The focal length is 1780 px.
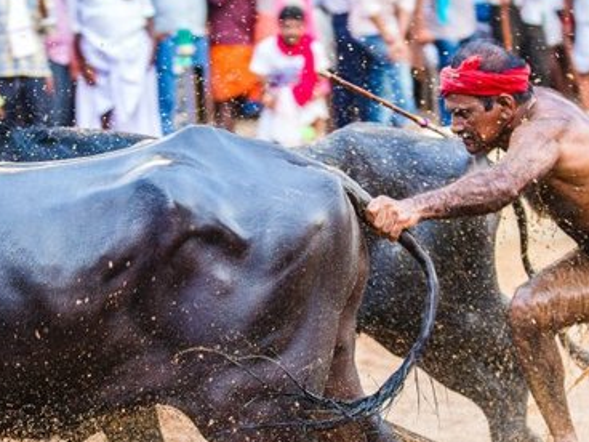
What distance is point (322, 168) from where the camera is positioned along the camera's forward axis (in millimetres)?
6063

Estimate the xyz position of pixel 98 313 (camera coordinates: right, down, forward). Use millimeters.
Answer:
(-636, 299, 5757)

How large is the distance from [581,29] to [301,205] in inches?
288

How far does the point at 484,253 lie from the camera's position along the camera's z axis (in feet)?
25.8

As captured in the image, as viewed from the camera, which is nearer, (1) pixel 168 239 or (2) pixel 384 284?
(1) pixel 168 239

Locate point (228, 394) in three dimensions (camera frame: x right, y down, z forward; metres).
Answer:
(-0.22, 0.58, 5.90)

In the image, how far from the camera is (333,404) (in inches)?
231

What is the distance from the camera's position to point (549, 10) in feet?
41.2

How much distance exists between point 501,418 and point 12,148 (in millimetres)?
2482

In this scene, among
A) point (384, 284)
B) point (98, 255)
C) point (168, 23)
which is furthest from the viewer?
point (168, 23)

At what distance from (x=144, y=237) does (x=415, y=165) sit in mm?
2184

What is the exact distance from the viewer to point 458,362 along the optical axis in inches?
311

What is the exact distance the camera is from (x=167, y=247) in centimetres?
574

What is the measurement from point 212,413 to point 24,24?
568 centimetres

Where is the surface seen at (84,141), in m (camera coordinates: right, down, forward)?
(-0.86, -0.32, 7.26)

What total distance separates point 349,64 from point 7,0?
7.21 ft

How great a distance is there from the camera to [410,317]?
7.68 meters

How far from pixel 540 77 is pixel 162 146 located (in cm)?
716

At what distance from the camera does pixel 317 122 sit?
1105cm

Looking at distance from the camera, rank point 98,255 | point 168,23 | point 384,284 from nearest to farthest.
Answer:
1. point 98,255
2. point 384,284
3. point 168,23

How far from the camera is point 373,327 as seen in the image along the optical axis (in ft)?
25.4

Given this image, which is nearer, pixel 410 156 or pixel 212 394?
pixel 212 394

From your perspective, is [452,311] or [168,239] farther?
[452,311]
